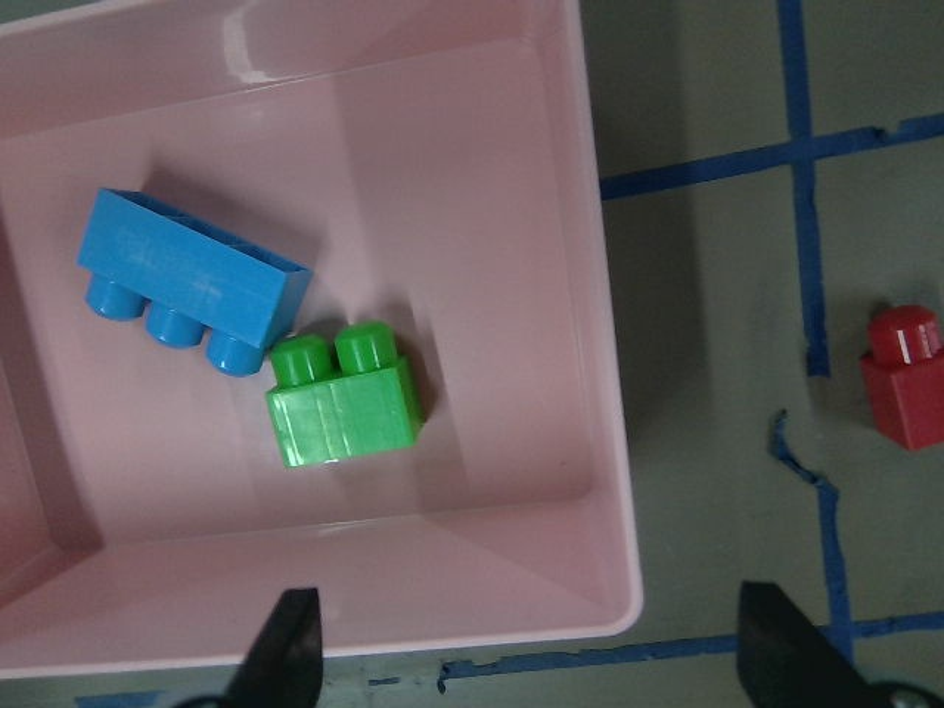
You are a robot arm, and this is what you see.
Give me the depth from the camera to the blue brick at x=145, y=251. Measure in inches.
12.0 in

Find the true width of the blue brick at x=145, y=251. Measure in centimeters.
5.9 cm

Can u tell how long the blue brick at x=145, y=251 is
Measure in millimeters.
97 mm

